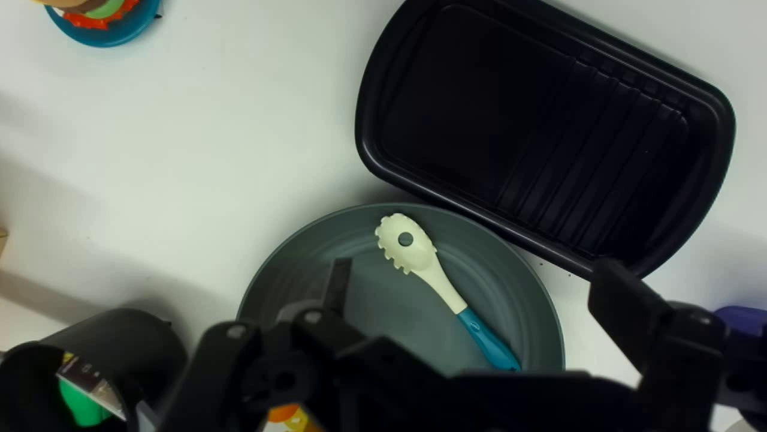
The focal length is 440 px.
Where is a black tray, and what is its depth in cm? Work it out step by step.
Pixel: (531, 123)
Endpoints: (375, 47), (706, 211)
Apparent size = √((706 − 375)² + (211 − 47)²) = 369 px
True size ≈ 25.7 cm
Distance = focal length × true size ÷ apparent size = 440 × 25.7 ÷ 369 = 30.6 cm
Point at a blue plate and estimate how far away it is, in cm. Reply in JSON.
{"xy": [126, 27], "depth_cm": 33.2}
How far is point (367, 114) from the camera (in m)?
0.314
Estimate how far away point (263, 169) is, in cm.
35.3
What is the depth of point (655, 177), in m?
0.328
